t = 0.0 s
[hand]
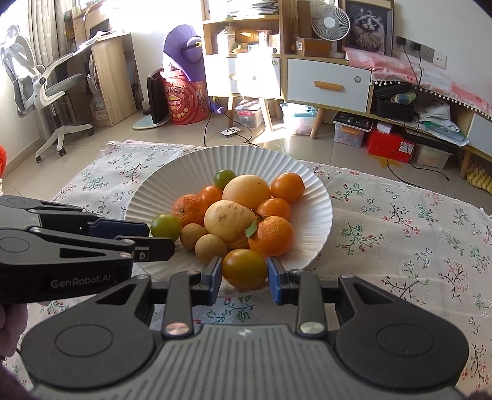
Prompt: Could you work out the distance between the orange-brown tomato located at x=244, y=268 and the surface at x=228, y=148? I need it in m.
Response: 0.209 metres

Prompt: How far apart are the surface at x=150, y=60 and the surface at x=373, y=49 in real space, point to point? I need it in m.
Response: 1.456 metres

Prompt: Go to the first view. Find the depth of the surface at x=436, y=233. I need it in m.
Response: 0.215 metres

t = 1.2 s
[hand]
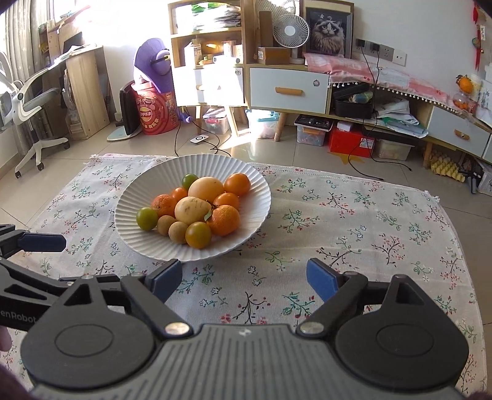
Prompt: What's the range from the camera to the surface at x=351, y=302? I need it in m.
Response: 0.067 metres

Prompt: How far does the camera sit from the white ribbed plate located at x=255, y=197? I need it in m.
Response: 0.308 metres

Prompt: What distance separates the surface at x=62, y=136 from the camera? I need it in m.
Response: 1.495 metres

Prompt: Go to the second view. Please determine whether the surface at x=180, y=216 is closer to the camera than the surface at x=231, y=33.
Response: Yep

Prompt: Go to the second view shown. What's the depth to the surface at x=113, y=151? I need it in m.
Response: 1.208 metres

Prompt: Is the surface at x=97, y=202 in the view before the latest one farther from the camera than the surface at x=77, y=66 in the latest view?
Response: Nope

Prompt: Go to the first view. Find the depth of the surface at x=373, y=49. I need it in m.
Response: 0.795 metres

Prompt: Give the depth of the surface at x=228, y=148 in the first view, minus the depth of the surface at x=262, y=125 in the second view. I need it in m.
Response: -0.848 metres

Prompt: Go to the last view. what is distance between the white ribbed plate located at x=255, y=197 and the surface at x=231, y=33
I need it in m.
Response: 1.060 metres

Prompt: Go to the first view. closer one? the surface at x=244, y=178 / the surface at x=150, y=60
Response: The surface at x=244, y=178

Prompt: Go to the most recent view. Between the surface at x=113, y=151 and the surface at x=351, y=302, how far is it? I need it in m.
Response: 1.463 metres

